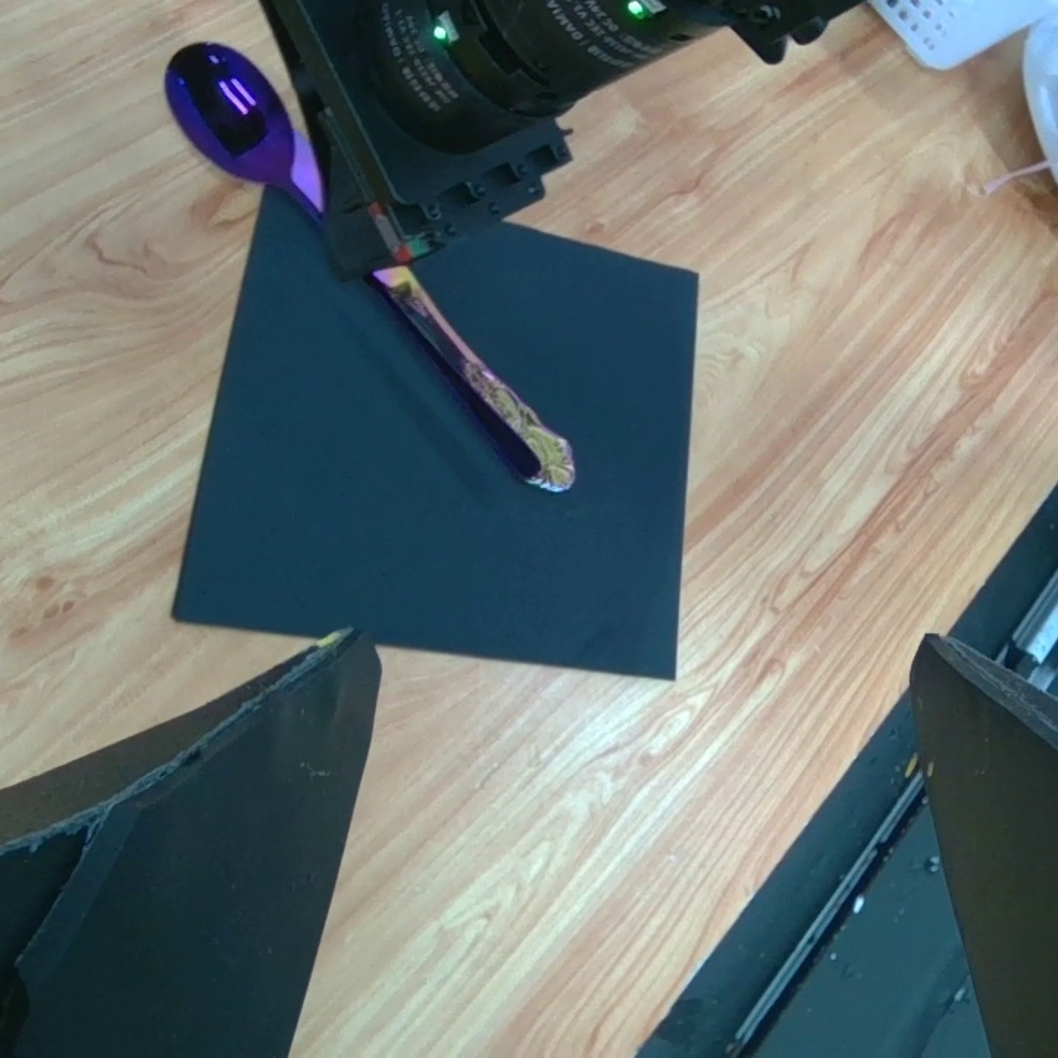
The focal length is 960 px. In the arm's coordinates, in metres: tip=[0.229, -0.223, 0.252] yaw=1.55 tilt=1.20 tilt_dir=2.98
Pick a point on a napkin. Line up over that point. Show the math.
Napkin: pixel (434, 441)
Where the gripper would land: (433, 764)
Error right in the image ≈ -0.010 m
Error up in the image ≈ 0.132 m
Image right, in the arm's axes = (cos(yaw), sin(yaw)) = (cos(1.55), sin(1.55)) = (0.021, 1.000)
Image up, in the arm's axes = (-sin(yaw), cos(yaw)) = (-1.000, 0.021)
Move = error right × image right + error up × image up = -0.010 × (0.021, 1.000) + 0.132 × (-1.000, 0.021) = (-0.132, -0.007) m
Goal = tip + move = (0.229, -0.223) + (-0.132, -0.007) = (0.097, -0.230) m
Distance to move = √((-0.132)² + (-0.007)²) = 0.132 m
Lined up to begin with (within 0.02 m)? 0.132 ≥ 0.02, so no
